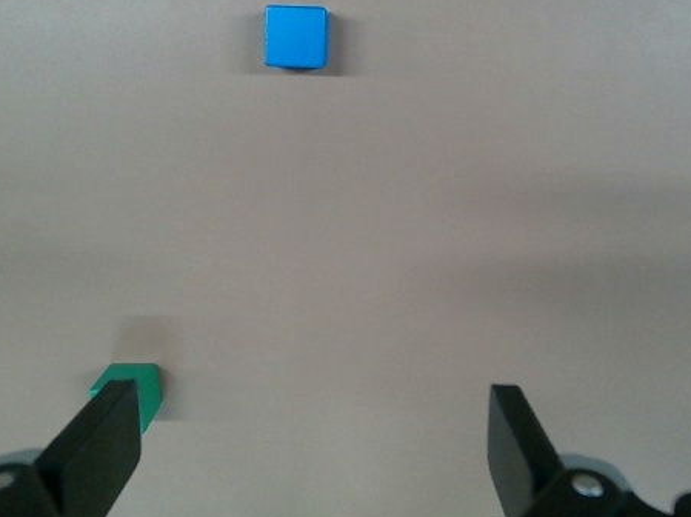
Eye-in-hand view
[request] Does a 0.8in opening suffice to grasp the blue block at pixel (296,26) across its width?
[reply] No
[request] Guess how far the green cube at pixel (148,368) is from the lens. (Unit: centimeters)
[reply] 60.1cm.
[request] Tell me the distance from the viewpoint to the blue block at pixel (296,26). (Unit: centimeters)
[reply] Roughly 48.2cm.
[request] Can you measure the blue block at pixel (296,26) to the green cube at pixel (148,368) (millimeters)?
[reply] It's about 373mm.
